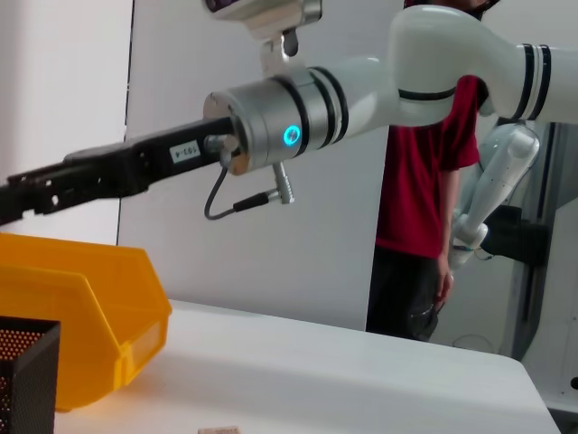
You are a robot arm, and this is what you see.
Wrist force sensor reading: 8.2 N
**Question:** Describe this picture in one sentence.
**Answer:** A white robot arm with a black attachment reaches over a white table holding a yellow-orange bin and a black mesh container, while a person stands in the background.

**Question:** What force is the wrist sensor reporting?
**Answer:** 8.2 N

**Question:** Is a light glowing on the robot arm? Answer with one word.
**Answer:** Yes

**Question:** For this image, determine the depth of the spot at pixel column 458, row 226.
**Answer:** 1.90 m.

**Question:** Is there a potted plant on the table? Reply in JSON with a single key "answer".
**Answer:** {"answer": "no"}

